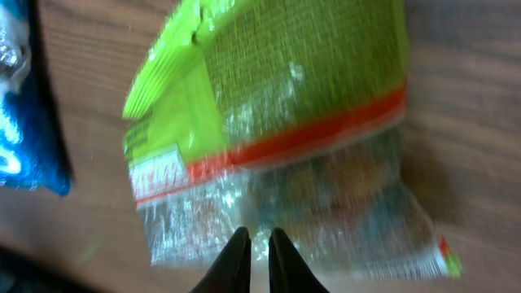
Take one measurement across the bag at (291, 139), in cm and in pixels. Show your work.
Real size ~ 16.4 cm
Edge pixels: (124, 139), (400, 139)
Size in pixels = 400 - 124 = 276 px
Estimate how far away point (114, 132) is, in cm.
18.5
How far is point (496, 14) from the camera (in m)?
0.089
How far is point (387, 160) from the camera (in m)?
0.125
